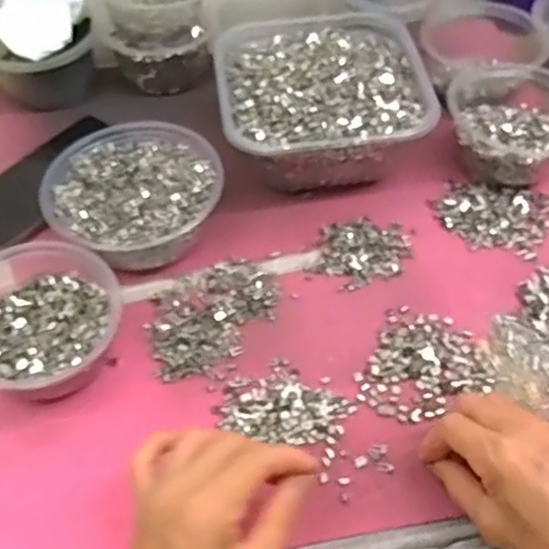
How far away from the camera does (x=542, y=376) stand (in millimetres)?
467

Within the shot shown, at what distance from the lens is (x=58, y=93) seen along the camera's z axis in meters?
0.653

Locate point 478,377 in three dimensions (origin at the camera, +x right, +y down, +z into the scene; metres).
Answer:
(0.142, 0.072, 0.470)

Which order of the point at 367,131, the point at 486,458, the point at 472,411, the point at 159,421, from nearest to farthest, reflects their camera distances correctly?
the point at 486,458 < the point at 472,411 < the point at 159,421 < the point at 367,131

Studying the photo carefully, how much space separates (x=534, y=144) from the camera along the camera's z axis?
53.7cm

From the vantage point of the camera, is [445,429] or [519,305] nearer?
[445,429]

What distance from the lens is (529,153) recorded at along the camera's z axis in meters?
0.530

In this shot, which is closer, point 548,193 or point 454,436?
point 454,436

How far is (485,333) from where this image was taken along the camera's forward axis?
1.608 feet

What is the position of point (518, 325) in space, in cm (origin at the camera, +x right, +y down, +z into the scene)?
(17.9, 3.8, 49.2)

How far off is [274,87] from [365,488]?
31.9 centimetres

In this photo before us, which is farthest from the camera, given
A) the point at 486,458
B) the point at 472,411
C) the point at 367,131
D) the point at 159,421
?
the point at 367,131

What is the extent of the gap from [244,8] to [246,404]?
39.6 cm

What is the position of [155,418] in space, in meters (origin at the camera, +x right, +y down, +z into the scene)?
(-0.081, 0.098, 0.465)

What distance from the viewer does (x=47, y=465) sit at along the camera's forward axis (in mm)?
447

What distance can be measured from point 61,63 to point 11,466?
0.365 metres

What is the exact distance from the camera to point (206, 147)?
53.3cm

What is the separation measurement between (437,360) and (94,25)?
0.442 metres

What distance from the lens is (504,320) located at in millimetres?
495

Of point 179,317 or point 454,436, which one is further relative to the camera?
point 179,317

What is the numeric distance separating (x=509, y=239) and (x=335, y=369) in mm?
187

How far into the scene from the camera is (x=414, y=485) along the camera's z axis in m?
0.429

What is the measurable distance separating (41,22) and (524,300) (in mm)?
484
